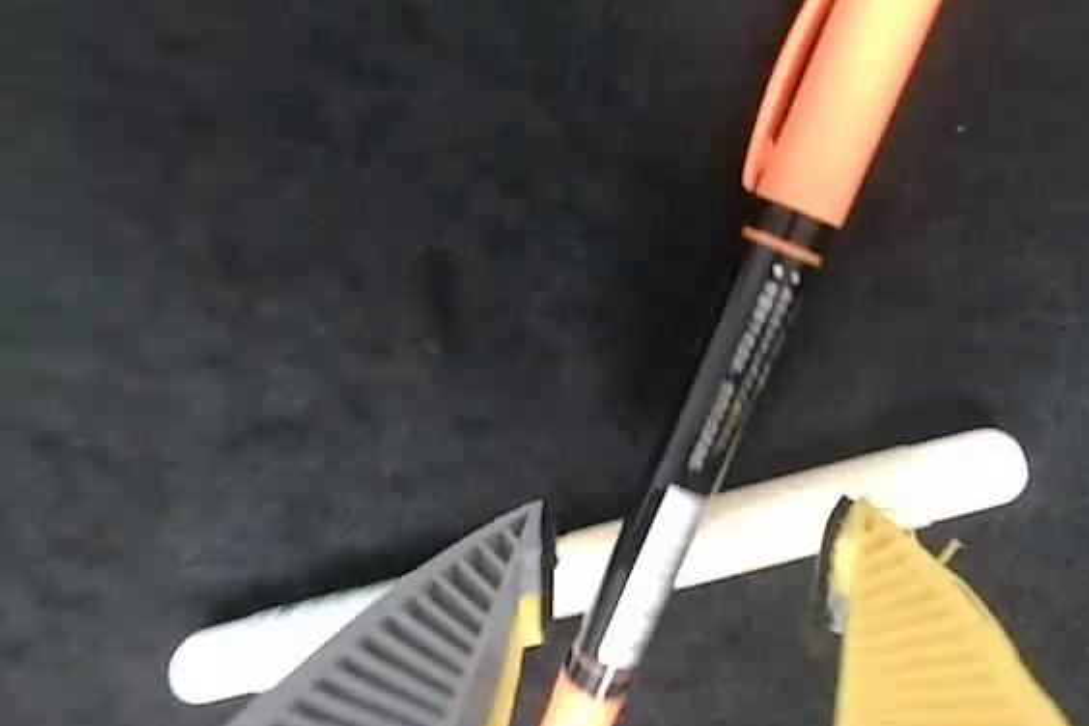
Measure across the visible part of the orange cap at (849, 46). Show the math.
True size ≈ 1.6 cm
Edge pixels: (793, 22), (908, 73)
Size in pixels = sqrt((908 - 793)^2 + (73 - 22)^2) = 126 px
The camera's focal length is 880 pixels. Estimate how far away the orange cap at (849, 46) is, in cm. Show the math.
Distance = focal length * true size / size in pixels = 880 * 1.6 / 126 = 11.2 cm
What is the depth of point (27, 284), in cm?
14.8
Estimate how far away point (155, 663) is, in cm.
17.5
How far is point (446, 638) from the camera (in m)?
0.10
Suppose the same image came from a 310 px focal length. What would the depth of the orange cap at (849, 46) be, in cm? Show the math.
Distance = focal length * true size / size in pixels = 310 * 1.6 / 126 = 3.9 cm
